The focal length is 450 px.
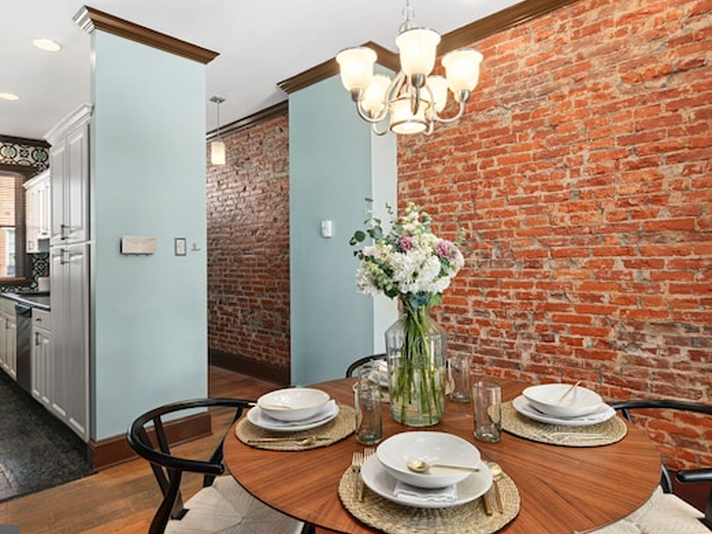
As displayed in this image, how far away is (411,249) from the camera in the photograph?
53.0 inches

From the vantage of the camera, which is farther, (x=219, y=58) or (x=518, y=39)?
(x=219, y=58)

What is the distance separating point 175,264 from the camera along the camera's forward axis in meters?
3.12

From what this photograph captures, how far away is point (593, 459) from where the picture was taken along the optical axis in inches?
44.4

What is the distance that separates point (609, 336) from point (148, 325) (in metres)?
2.81

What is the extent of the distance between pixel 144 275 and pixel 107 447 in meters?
1.06

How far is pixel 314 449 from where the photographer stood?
1.21 m

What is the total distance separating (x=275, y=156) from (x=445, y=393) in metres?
3.61

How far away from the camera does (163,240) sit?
306 centimetres

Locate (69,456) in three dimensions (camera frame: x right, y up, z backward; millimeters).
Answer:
(-1828, -1209, -2912)

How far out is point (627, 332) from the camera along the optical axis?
238 cm

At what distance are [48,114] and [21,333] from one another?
2257mm

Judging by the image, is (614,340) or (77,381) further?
(77,381)

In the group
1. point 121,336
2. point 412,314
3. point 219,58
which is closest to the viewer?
point 412,314

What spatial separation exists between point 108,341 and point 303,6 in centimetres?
238

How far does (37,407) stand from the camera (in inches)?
154

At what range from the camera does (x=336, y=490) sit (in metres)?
0.99

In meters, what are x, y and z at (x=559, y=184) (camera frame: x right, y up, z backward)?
(1.19, 0.49, -2.62)

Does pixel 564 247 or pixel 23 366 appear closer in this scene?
pixel 564 247

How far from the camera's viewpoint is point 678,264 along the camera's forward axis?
2213 millimetres

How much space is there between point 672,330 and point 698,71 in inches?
49.9

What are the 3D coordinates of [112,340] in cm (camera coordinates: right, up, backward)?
(-151, -46, -284)

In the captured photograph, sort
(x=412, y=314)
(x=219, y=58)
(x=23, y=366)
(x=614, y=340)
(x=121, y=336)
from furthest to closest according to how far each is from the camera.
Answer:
(x=23, y=366)
(x=219, y=58)
(x=121, y=336)
(x=614, y=340)
(x=412, y=314)
